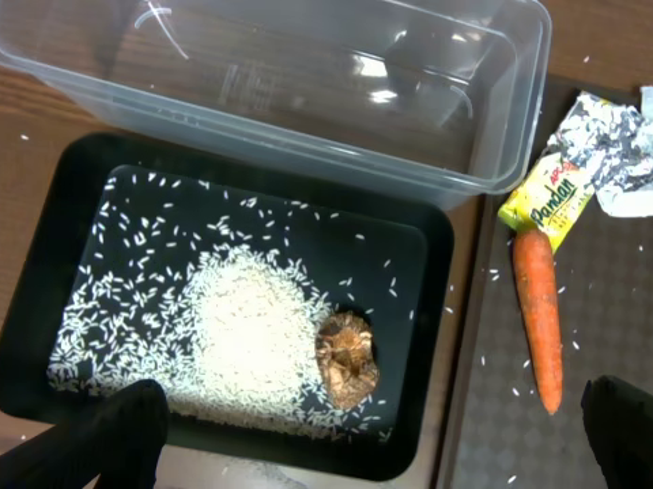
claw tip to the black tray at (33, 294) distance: 29.3 cm
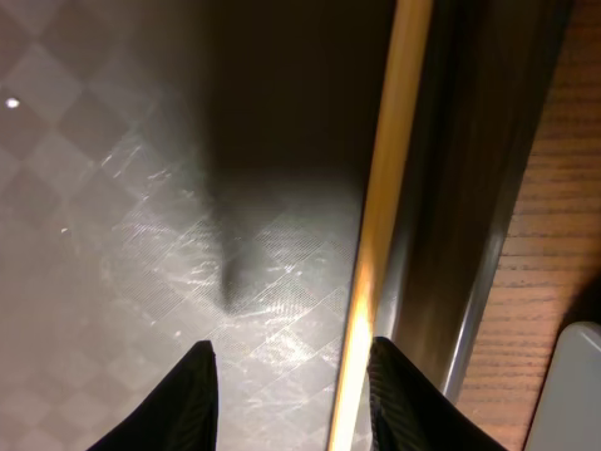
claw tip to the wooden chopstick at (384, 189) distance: 4.7 cm
